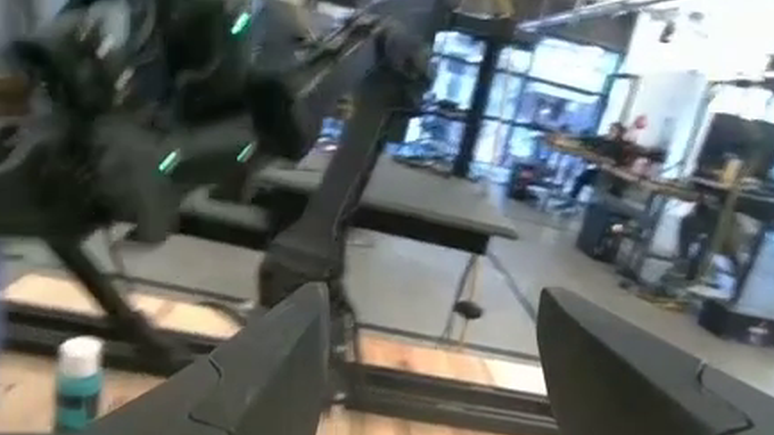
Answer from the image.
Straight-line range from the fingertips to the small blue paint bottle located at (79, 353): 41.6 centimetres.
